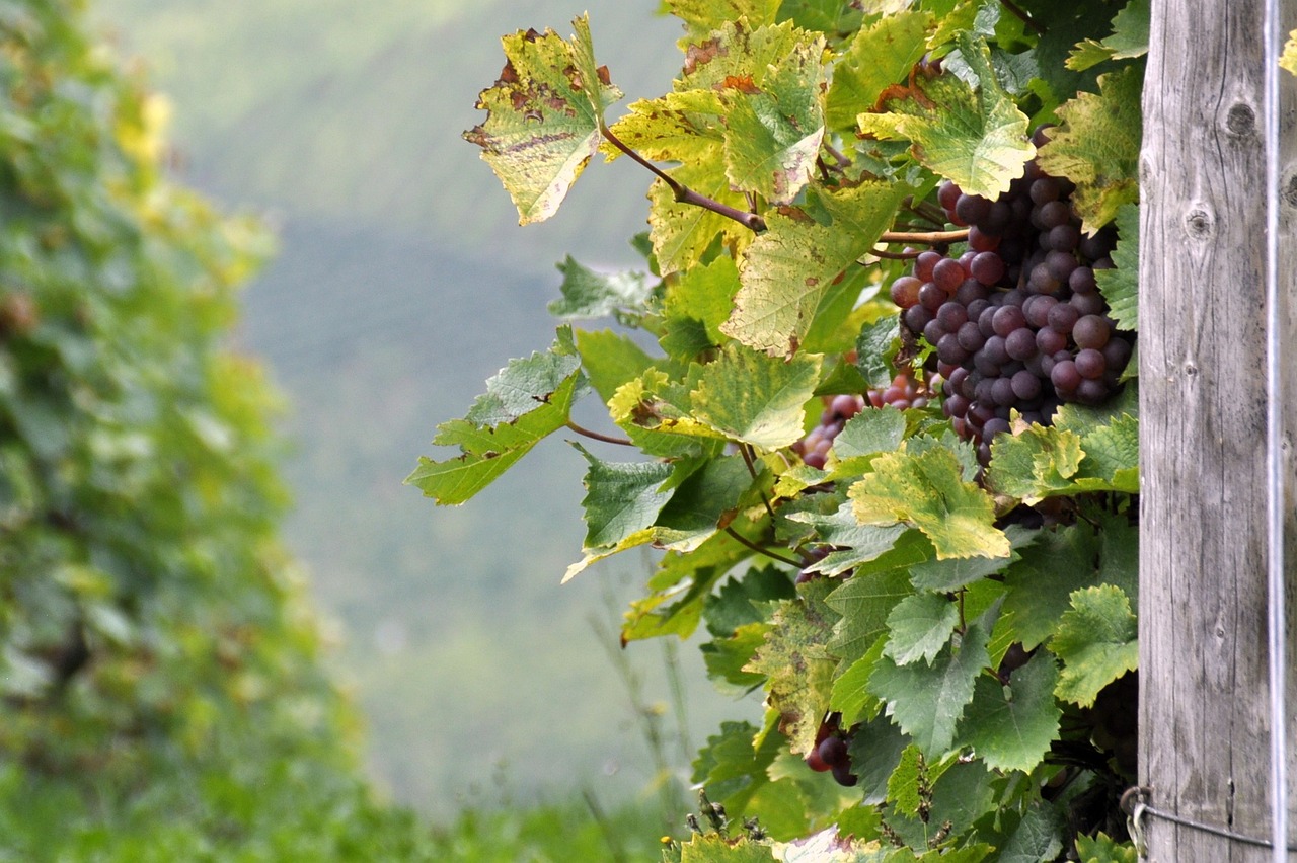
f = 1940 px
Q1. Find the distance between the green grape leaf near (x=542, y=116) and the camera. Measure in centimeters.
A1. 82.0 cm.

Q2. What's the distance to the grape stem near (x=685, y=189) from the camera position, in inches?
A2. 32.7 in.

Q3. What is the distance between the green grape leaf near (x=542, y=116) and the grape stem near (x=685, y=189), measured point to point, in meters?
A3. 0.068 m.

